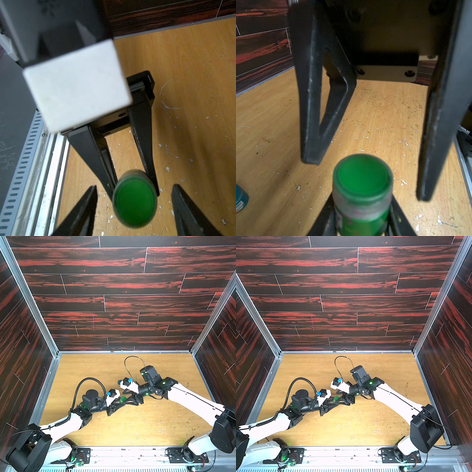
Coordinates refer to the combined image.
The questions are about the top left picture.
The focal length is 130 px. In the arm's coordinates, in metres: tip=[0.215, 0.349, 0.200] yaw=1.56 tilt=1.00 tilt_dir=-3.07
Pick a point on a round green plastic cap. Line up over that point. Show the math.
Round green plastic cap: pixel (134, 201)
Spot straight below the gripper: (131, 192)
Error right in the picture: about 0.002 m
Error up in the picture: about -0.005 m
Picture right, in the arm's axes = (cos(yaw), sin(yaw)) = (cos(1.56), sin(1.56)) = (0.011, 1.000)
Picture up, in the arm's axes = (-sin(yaw), cos(yaw)) = (-1.000, 0.011)
Move = error right * picture right + error up * picture up = 0.002 * (0.011, 1.000) + (-0.005) * (-1.000, 0.011) = (0.005, 0.002) m
Goal = tip + move = (0.215, 0.349) + (0.005, 0.002) = (0.220, 0.351) m
Length of the move = sqrt(0.005^2 + 0.002^2) = 0.005 m
Lined up before moving (within 0.02 m)? 0.005 < 0.02, so yes
